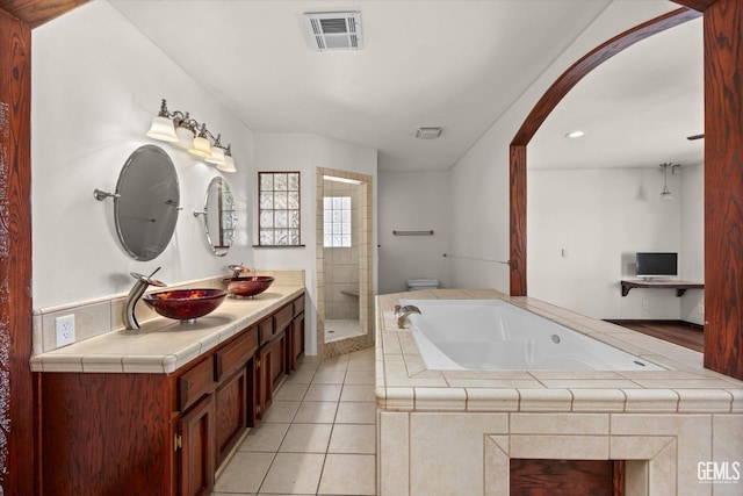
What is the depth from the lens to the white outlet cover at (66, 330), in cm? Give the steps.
Edge pixels: (65, 315), (66, 345)
Physical span parallel to the image plane ≈ 12.9 cm
Span in pixels = √((66 − 65)² + (345 − 315)²) = 30 px
Focal length ≈ 340 px
Depth = focal length × physical span / span in pixels = 340 × 12.9 / 30 = 146.2 cm
